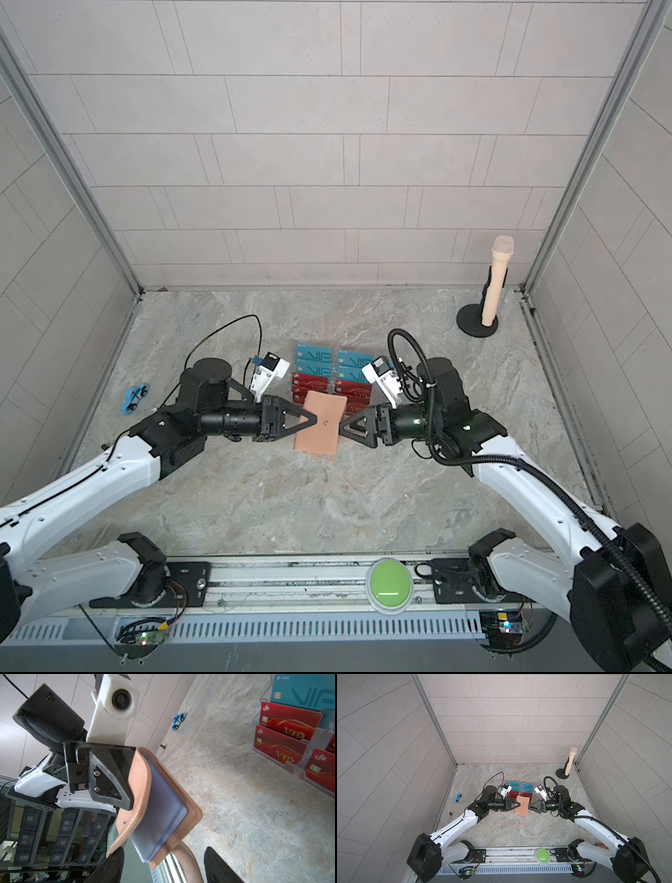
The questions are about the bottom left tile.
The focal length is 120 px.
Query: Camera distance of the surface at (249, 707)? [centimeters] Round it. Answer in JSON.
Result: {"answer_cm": 30}
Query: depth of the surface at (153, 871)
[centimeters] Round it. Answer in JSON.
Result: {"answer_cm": 39}
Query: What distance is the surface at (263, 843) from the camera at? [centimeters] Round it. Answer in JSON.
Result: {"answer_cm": 20}
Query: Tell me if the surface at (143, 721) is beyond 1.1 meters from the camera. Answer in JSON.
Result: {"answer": false}
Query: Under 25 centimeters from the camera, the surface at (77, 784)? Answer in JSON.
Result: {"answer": true}
